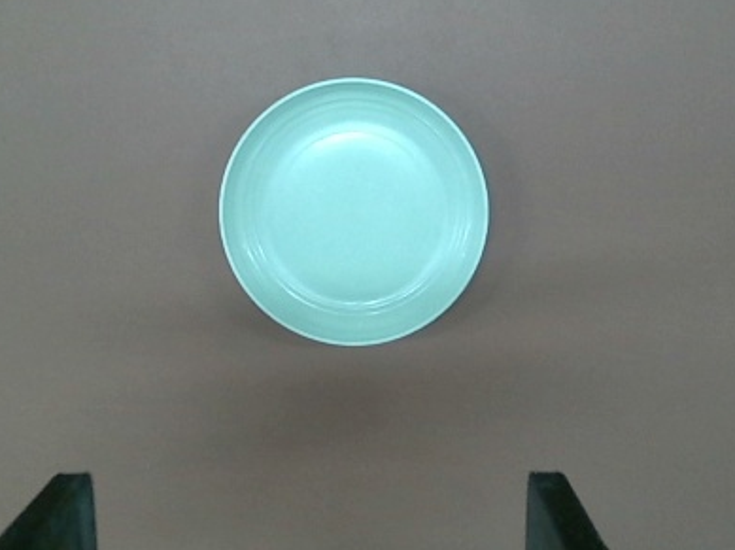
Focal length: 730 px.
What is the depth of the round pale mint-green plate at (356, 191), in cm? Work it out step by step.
Actual span ≈ 19.6 cm
Edge pixels: (234, 271), (472, 152)
Span in the image = √((472 − 234)² + (271 − 152)²) = 266 px
Depth = focal length × actual span / span in the image = 730 × 19.6 / 266 = 53.8 cm
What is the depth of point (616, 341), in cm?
56.9
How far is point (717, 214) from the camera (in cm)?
55.7
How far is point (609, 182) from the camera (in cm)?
55.5
